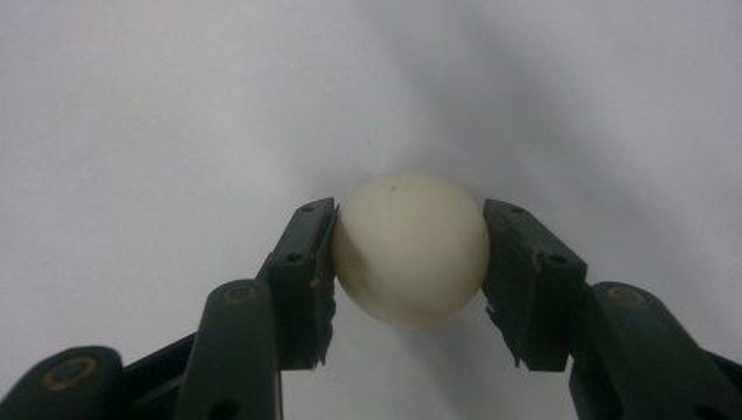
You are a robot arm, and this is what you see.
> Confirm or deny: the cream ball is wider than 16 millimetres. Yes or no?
Yes
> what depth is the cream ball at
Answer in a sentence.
Seen from the camera, the cream ball lies at a depth of 74 millimetres.
